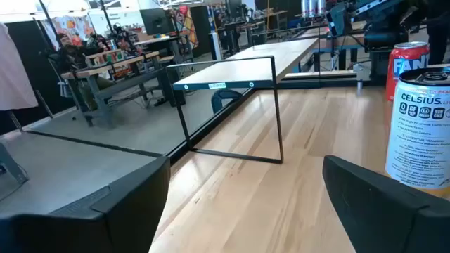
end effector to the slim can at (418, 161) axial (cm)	10.5
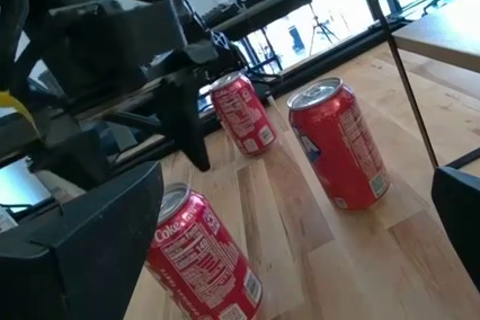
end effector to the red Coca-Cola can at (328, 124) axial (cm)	20.3
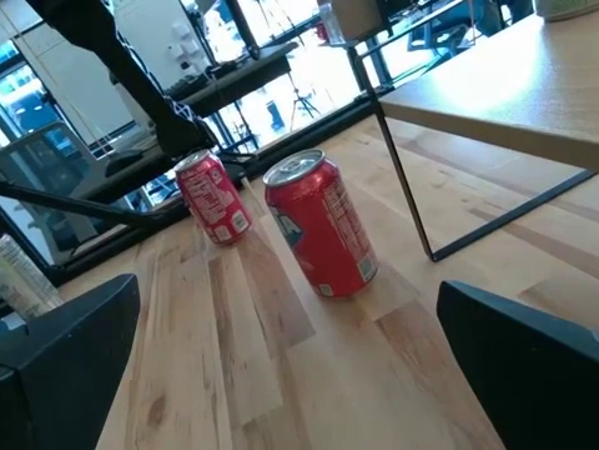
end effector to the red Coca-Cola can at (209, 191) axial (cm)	41.3
